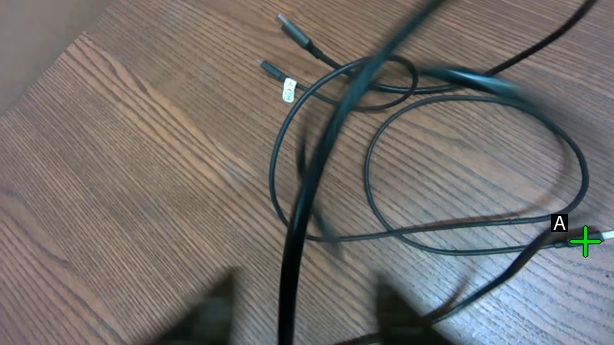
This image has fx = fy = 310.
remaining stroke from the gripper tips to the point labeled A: 9 centimetres
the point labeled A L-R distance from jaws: Right by 18 centimetres
